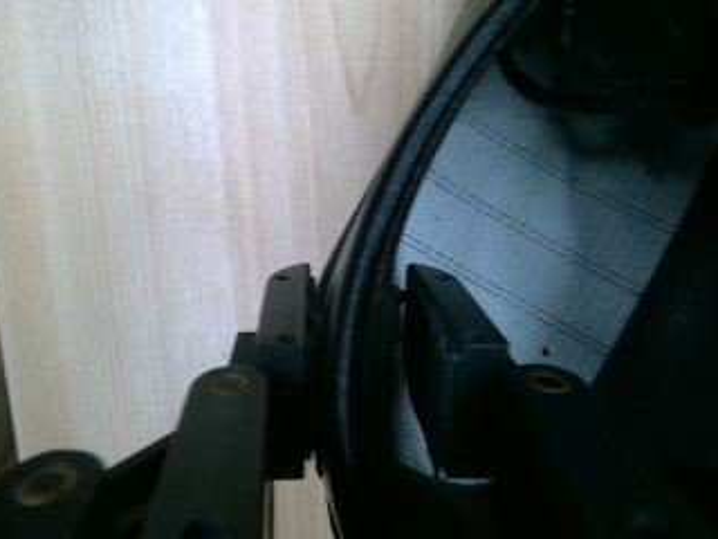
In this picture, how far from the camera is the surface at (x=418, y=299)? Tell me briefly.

Maybe 9.3 centimeters.

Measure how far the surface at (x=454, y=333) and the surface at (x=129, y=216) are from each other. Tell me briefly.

Straight line: 11.7 centimeters.

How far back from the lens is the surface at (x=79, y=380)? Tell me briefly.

Depth: 15.7 centimeters.

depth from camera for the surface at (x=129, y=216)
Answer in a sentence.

It's roughly 15.0 centimeters from the lens.

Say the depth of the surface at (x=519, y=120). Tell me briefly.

Estimated at 13.3 centimeters.

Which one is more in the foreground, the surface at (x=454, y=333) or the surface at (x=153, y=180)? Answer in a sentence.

The nearer one is the surface at (x=454, y=333).

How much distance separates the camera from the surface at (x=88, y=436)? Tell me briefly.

Approximately 15.9 centimeters.

